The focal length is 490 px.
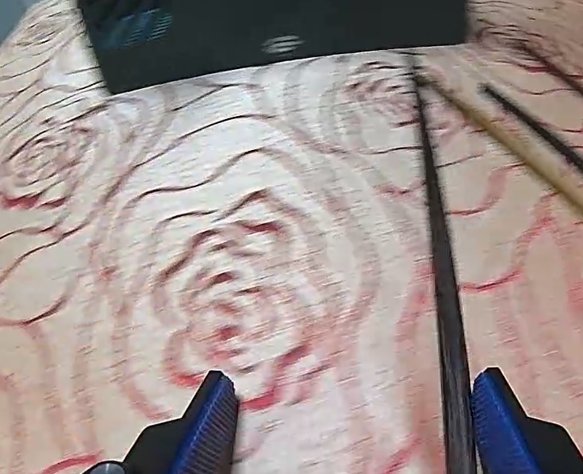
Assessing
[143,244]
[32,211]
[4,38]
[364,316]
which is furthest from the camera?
[4,38]

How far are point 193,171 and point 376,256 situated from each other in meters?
0.085

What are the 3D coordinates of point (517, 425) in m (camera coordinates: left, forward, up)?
(-0.045, 0.087, -0.038)

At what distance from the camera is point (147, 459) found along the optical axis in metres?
0.082

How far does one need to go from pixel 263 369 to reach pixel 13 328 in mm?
95

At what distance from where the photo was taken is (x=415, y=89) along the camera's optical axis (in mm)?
219

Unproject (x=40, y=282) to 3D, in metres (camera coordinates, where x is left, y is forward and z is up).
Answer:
(0.095, 0.166, -0.016)

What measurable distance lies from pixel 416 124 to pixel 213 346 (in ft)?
0.411

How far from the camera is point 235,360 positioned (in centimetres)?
13.6

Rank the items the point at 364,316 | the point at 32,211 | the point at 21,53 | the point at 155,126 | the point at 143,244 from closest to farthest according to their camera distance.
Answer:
1. the point at 364,316
2. the point at 143,244
3. the point at 32,211
4. the point at 155,126
5. the point at 21,53

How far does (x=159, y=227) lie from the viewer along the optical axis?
6.95 inches

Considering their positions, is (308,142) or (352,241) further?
(308,142)

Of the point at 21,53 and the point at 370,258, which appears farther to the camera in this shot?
the point at 21,53

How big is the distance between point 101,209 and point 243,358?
0.094 meters

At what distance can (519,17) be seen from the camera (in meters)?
0.272

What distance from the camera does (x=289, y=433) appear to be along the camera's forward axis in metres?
0.120

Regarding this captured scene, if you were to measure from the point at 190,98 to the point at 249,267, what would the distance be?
0.117m

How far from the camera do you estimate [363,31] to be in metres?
0.241

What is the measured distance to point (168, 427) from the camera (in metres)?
0.093

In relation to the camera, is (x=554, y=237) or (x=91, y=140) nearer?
(x=554, y=237)

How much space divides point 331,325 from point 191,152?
105 mm

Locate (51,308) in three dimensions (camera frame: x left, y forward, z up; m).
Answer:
(0.086, 0.158, -0.024)

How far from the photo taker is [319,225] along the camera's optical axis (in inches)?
6.58
